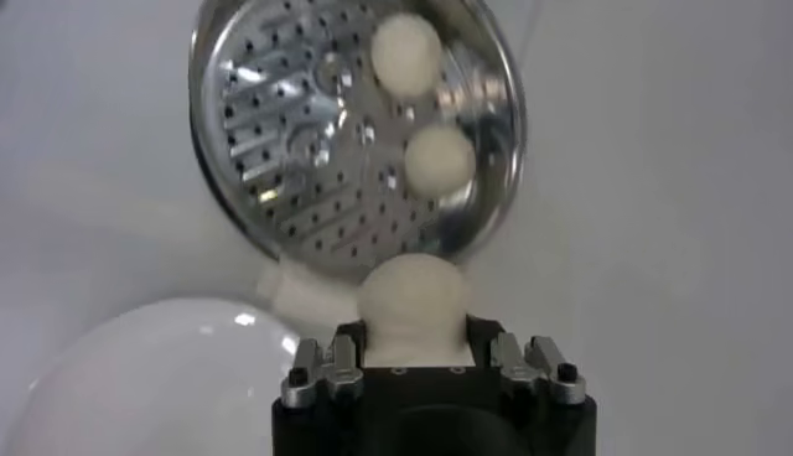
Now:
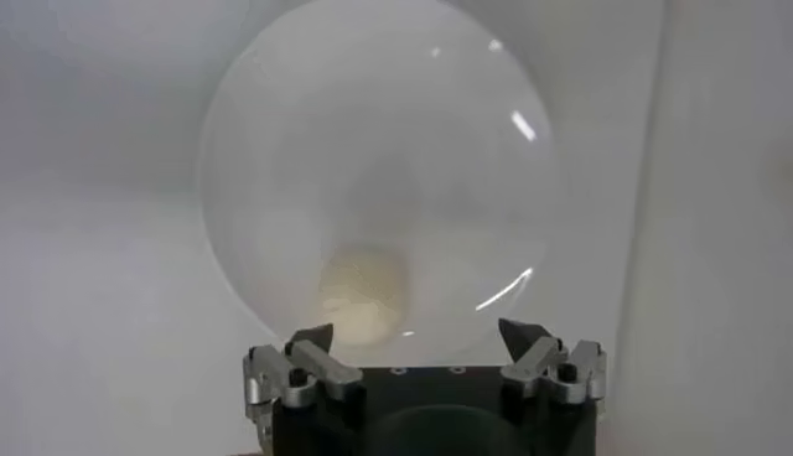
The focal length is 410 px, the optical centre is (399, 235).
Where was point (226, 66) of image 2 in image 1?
[71, 331]
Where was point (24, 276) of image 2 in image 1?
out of view
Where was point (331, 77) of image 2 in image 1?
[157, 349]
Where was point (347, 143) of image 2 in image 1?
[158, 397]
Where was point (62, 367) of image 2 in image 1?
out of view
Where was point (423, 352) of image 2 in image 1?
out of view
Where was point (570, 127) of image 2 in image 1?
hidden
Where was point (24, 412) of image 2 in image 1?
out of view
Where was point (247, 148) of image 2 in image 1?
[63, 401]
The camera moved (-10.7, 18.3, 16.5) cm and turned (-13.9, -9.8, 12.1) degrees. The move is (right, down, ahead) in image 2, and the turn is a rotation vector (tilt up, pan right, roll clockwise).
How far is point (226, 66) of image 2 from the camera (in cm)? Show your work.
Same point in image 1: (71, 331)
Lens distortion: small
Corrected for the turn = (71, 331) rotated by (13.9, 9.8, -12.1) degrees = (196, 276)
Parallax in y = 276 - 66 = 210 px
Pixels from centre = 276 - 235 = 41 px
Depth = (focal length * move down - pixels from centre * move ahead) / parallax = (410 * 18.3 - 41 * 16.5) / 210 = (7503 - 676.5) / 210 = 6826.5 / 210 = 32.5 cm
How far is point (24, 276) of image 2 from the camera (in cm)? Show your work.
Same point in image 1: out of view, so can't triangulate
Depth ≈ 29.7 cm
